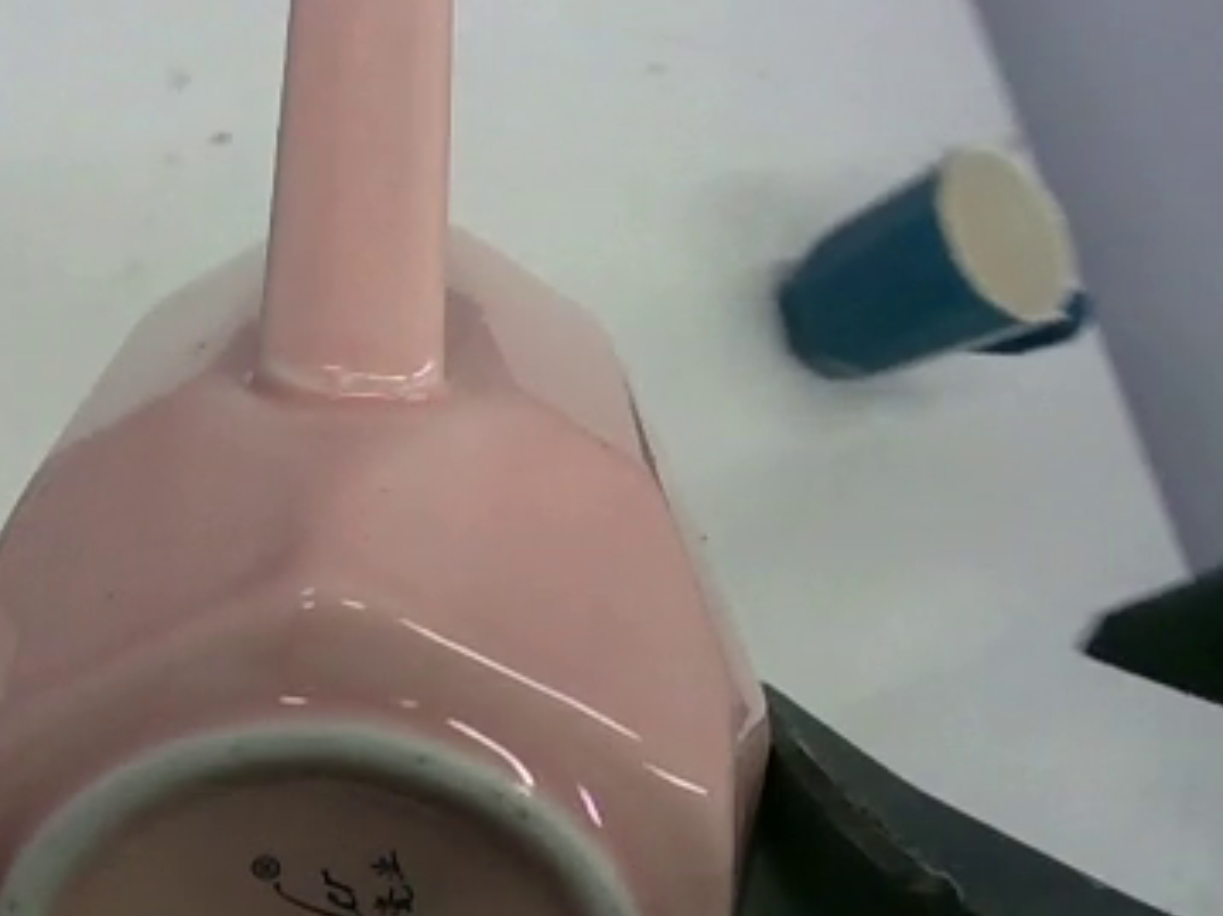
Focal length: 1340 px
Operator: Going sideways from the left border of the picture to the pink mug, would the path cross the blue cup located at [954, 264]'s horizontal position?
Robot: no
Operator: In Hebrew reading order, which of the blue cup or the pink mug would be read first?
Robot: the blue cup
Operator: Turn the image a quarter turn anticlockwise: which of the blue cup or the pink mug is then nearer the right-hand edge?
Robot: the pink mug
Operator: Plotting raw top-origin pixel (x, y) centers on a standard y-up chart, which point sits nearer the chart's bottom, the pink mug or the blue cup?
Robot: the blue cup
Operator: A time-of-flight sensor at the camera times light round trips. Which gives the shorter round trip: the blue cup or the pink mug?
Robot: the pink mug
Operator: If the blue cup and the pink mug were lined up directly in front of the lens without changing how far each is from it, which would stay fully visible, the pink mug or the blue cup?
Robot: the pink mug
